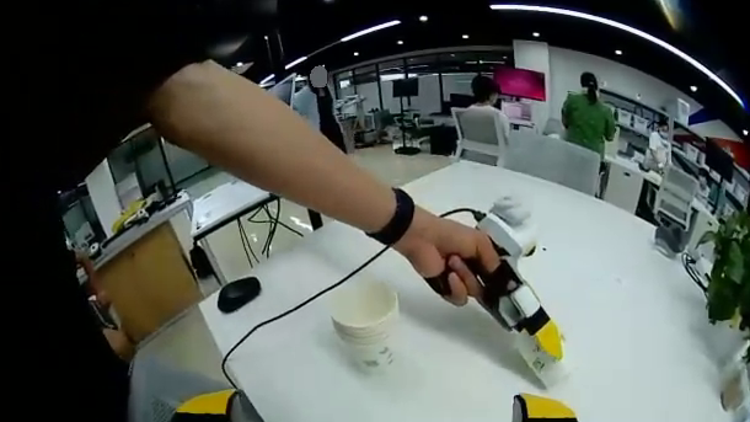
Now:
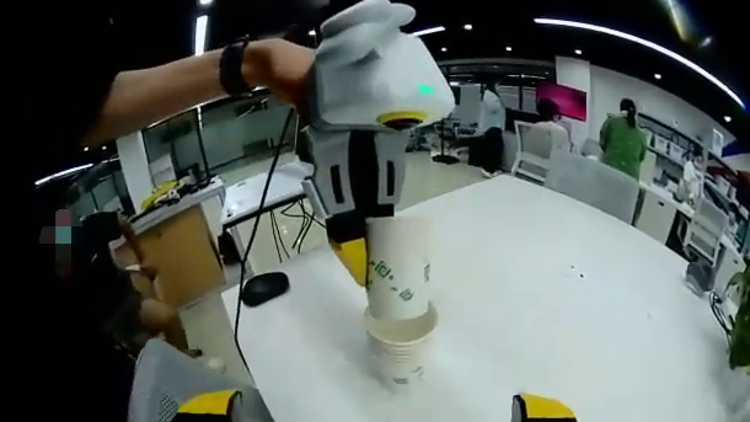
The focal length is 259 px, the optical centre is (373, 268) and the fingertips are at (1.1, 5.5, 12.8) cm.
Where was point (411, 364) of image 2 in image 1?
[379, 346]
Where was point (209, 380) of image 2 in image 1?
[200, 385]
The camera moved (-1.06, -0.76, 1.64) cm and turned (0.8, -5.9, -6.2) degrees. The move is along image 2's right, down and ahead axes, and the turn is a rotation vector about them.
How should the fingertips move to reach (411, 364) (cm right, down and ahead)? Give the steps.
Match in image 1: (379, 346)
Lens distortion: too large to triangulate
Depth by eye ≈ 24.9 cm
Right of the camera ≈ 3.8 cm
Down from the camera ≈ 9.8 cm
From the fingertips = (right, down, depth) - fingertips = (3.8, 9.8, 24.9) - (1.1, 5.5, 12.8) = (2.7, 4.3, 12.1) cm
Is that point where the fingertips would close? no
